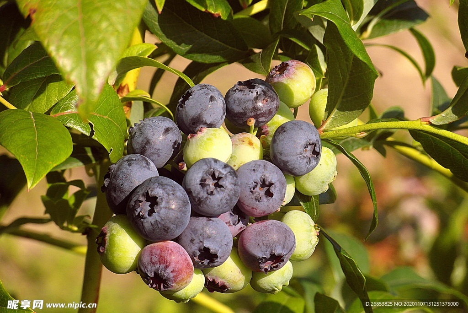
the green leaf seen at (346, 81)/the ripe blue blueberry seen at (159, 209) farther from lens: the green leaf
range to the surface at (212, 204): 14.0 centimetres
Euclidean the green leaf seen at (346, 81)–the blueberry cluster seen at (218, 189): 5.1 centimetres
